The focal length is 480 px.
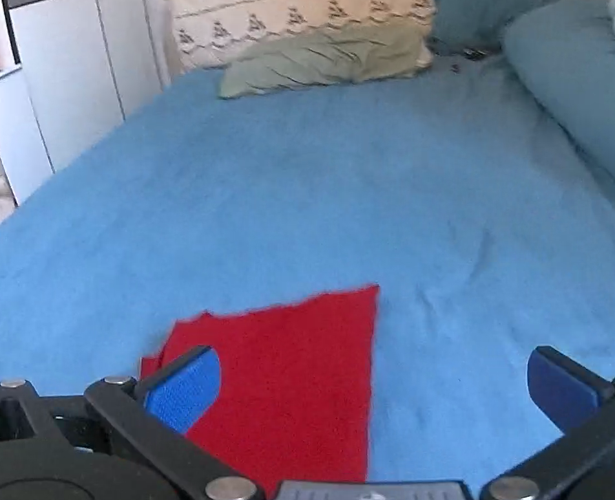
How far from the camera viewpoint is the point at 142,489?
0.190 feet

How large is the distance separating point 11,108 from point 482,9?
1.44 meters

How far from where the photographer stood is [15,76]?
110.8 centimetres

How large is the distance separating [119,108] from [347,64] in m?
0.87

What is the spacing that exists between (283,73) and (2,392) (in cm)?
136.5

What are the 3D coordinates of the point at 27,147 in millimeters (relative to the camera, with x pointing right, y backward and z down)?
(-811, -1182, -288)

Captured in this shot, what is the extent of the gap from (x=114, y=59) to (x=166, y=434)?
1.80 meters

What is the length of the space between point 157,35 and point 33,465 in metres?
2.03

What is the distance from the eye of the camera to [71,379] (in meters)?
0.51

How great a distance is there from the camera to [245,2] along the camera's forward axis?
1566 mm

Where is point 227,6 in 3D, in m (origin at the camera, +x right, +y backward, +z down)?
(-0.319, -1.585, -0.887)

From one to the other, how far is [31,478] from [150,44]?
202.2 centimetres

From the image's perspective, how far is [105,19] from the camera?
148.5cm

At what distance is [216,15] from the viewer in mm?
1609

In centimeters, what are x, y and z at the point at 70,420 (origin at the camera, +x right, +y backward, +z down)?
(-4.8, -8.3, 3.3)

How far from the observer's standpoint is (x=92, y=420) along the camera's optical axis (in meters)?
0.08

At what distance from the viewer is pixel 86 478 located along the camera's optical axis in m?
0.06

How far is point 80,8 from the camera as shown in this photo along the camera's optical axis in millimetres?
1339
